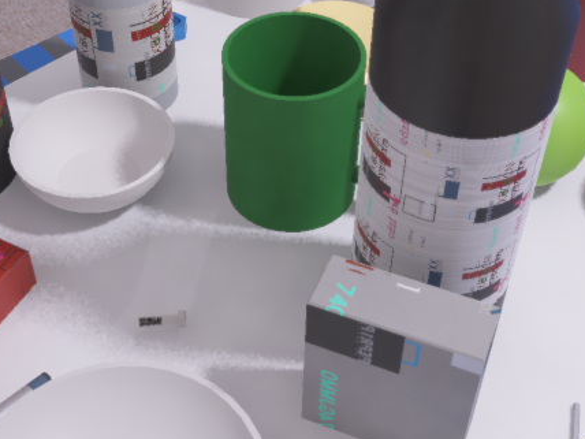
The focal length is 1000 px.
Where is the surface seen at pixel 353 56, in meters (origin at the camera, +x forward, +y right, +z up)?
(0.517, 0.032, 0.084)

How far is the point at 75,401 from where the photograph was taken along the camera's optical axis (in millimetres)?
447

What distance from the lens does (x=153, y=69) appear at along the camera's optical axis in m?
0.581

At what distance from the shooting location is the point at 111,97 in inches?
22.58

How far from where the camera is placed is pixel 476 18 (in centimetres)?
34.1

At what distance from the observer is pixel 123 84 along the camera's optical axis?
22.83 inches

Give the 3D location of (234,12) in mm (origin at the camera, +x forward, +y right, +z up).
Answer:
(675, -39, 140)

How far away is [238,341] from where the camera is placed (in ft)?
1.614

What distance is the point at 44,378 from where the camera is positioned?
46.3cm

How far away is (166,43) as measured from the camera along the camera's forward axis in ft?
1.897

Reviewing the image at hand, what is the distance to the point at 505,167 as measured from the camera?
0.387 metres
